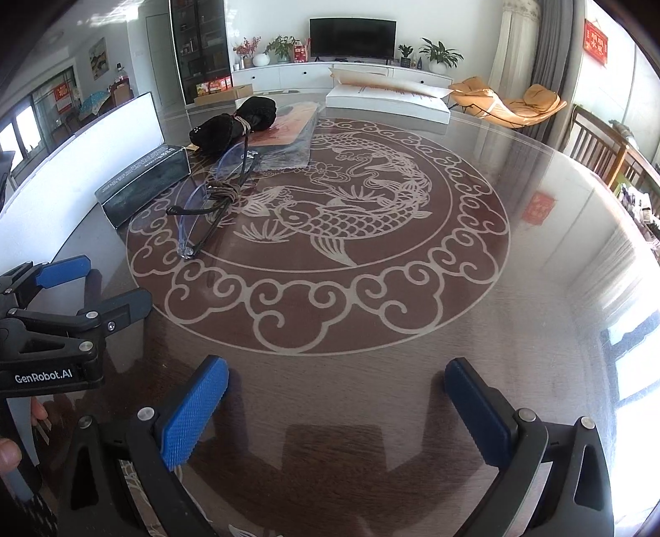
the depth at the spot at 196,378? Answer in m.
0.084

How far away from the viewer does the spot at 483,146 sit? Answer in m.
0.293

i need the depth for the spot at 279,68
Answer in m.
2.140

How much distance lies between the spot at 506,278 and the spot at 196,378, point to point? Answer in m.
0.185

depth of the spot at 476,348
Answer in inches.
4.5

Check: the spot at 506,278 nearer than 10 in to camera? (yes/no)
Yes

